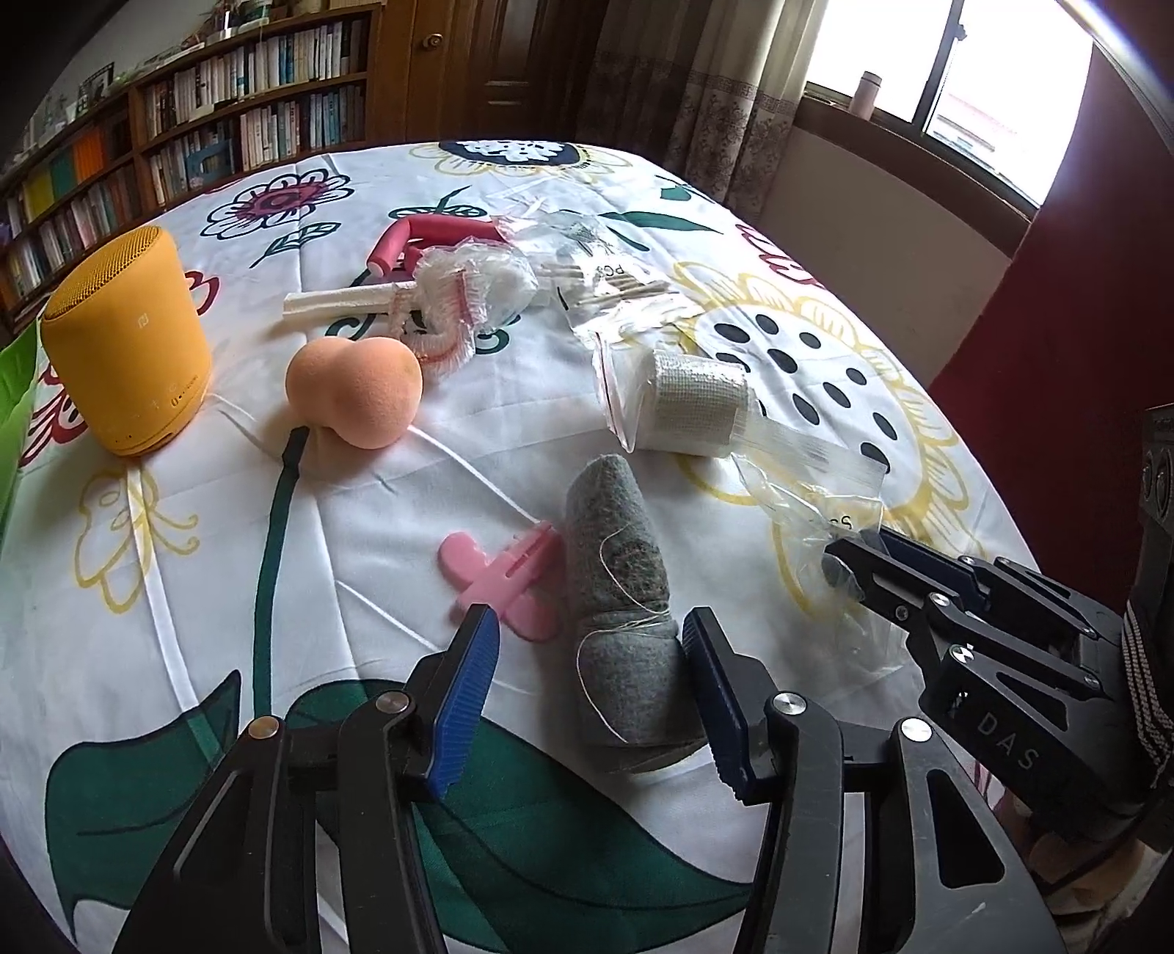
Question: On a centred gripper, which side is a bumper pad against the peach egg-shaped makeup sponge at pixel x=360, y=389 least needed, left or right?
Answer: right

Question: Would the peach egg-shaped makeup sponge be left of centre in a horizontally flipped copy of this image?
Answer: no

